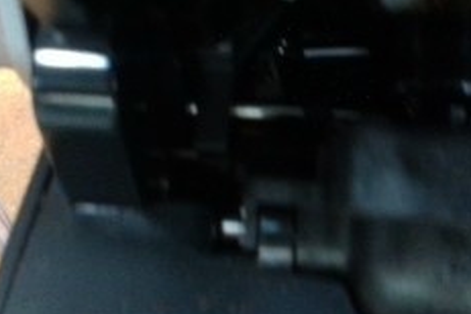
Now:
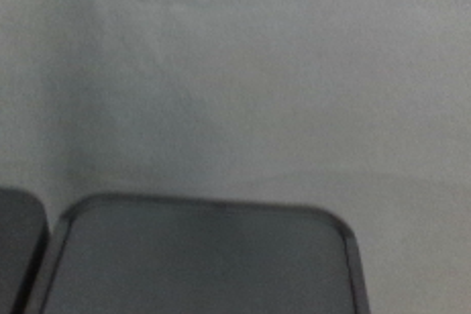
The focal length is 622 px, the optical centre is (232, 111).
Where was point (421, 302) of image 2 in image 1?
out of view
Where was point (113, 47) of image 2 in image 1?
out of view
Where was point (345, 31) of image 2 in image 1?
out of view
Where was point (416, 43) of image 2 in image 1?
out of view
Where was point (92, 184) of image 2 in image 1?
out of view
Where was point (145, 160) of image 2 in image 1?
out of view
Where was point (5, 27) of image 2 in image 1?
out of view
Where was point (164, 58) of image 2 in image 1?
out of view
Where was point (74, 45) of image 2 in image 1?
out of view
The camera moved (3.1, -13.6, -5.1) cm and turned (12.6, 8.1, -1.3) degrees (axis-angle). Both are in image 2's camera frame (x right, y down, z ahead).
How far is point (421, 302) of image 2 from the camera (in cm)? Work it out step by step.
In image 1: out of view, so can't triangulate
Estimated depth ~ 50.5 cm
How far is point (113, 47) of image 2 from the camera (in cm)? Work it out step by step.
In image 1: out of view, so can't triangulate
Estimated depth ~ 37.4 cm
